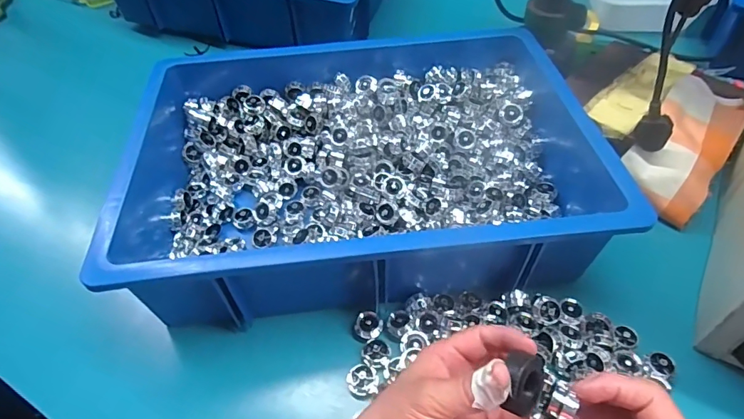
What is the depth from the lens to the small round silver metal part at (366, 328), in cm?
40.5
